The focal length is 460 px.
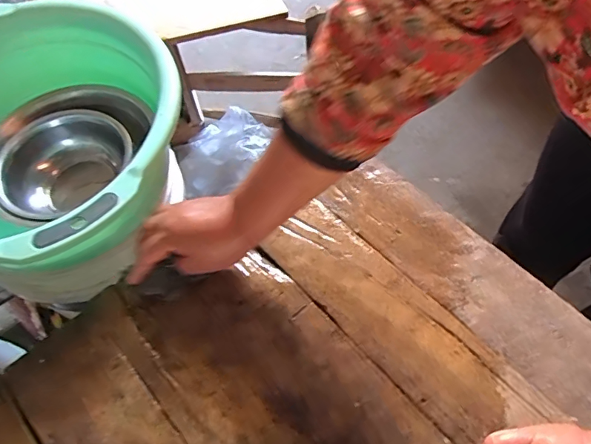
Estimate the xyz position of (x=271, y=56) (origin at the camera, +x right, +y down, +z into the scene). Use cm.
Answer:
(-8.2, -58.1, 160.3)

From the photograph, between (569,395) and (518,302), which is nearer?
(569,395)

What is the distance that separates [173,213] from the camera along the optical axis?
1.511 feet

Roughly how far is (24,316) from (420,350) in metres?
0.92

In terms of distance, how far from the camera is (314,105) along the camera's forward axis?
356 mm

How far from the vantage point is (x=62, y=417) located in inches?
17.43

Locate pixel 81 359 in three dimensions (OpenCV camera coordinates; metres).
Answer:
(-0.216, 0.139, 0.468)

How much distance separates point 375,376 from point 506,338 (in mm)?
140

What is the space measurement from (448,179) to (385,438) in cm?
105.5

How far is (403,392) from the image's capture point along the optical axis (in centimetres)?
43.3

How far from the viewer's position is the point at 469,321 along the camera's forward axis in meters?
0.47

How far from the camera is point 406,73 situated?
0.32 metres

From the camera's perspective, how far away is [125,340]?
0.48m

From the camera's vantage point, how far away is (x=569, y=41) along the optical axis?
0.24m

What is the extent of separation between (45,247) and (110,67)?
0.33 m

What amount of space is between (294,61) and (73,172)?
3.803 ft

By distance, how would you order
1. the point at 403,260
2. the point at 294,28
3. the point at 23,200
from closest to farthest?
the point at 403,260 → the point at 23,200 → the point at 294,28

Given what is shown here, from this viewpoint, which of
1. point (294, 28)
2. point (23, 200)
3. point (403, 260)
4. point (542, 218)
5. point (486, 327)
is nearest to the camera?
point (486, 327)

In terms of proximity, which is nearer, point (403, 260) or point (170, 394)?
point (170, 394)

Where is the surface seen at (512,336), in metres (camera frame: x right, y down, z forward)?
(0.220, 0.116, 0.455)

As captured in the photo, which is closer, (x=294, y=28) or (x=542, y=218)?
(x=542, y=218)

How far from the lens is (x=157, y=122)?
19.68 inches

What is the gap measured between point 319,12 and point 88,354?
89.2cm
